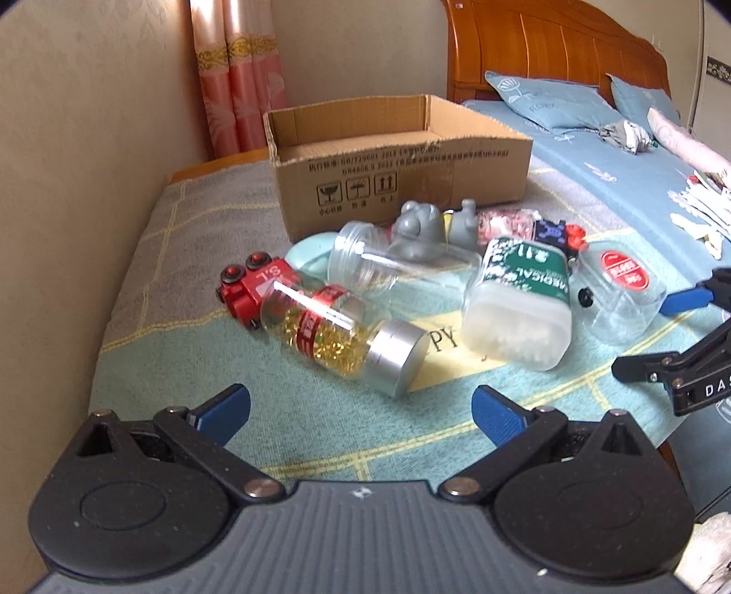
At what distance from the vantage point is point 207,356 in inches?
8.34

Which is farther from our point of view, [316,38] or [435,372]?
[316,38]

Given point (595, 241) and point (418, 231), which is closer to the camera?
point (418, 231)

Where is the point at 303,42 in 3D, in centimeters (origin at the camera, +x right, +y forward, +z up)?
(-24.0, 105.0, 106.9)

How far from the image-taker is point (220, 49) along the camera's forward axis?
1.717 feet

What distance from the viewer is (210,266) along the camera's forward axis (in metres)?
0.277

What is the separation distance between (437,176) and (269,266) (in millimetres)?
167

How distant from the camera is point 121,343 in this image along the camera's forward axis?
22.3 centimetres

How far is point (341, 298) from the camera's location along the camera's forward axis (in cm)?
18.7

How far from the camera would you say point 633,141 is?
81.5 centimetres

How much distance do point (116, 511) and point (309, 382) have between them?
0.154 meters

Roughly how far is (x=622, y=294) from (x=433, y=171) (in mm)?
186

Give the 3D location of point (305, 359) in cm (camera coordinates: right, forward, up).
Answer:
(-3.5, 20.8, -3.2)

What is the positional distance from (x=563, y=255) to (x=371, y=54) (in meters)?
1.397

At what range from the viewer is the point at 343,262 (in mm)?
212

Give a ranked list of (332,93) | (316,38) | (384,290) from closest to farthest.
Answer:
(384,290), (316,38), (332,93)

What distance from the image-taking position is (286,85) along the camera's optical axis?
1166mm

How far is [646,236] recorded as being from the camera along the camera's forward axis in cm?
53.1

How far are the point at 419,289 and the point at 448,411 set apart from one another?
0.272 feet

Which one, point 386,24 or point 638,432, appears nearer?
point 638,432

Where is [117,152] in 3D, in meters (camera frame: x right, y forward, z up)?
(-0.292, 0.295, 0.184)

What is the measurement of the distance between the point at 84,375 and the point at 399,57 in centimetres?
154.2

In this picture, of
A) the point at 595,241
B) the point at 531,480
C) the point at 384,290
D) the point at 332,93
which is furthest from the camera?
the point at 332,93
